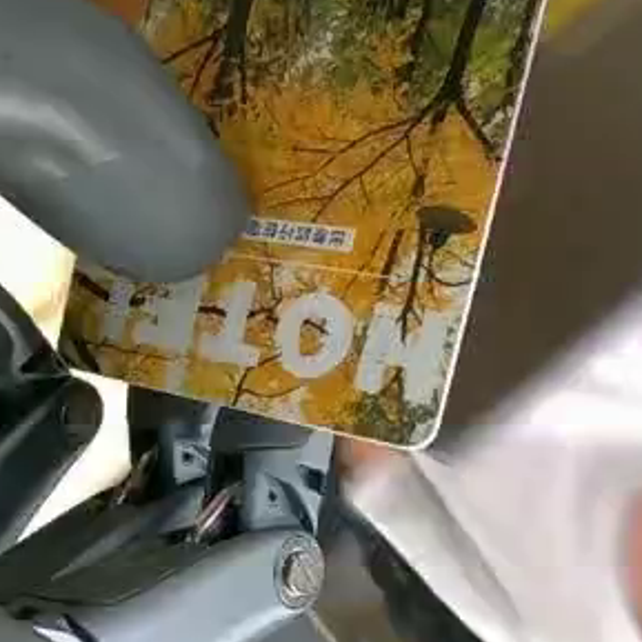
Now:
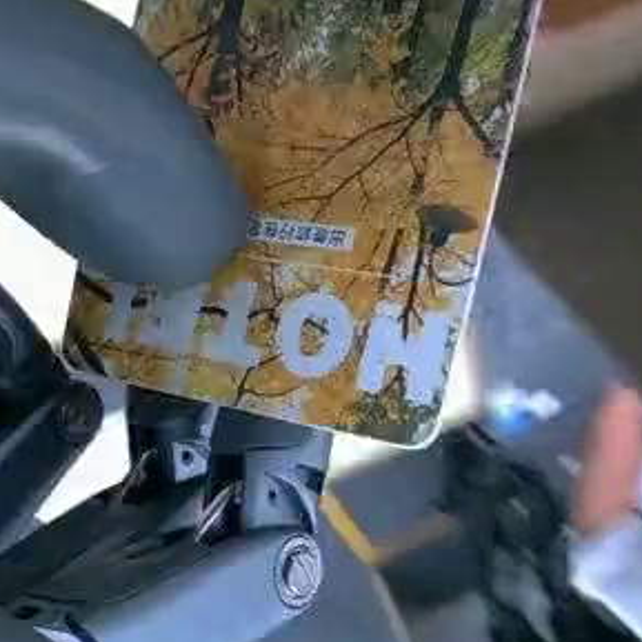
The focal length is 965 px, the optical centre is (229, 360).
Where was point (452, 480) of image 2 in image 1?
hidden
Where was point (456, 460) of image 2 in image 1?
hidden
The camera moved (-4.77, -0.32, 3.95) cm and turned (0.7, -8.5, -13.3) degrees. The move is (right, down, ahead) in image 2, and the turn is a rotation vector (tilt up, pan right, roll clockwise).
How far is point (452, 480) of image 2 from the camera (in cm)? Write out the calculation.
Match in image 1: hidden, so can't triangulate
Estimated depth ≈ 226.4 cm
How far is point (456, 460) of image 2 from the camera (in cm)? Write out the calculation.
Match in image 1: hidden, so can't triangulate
Estimated depth ≈ 224.2 cm
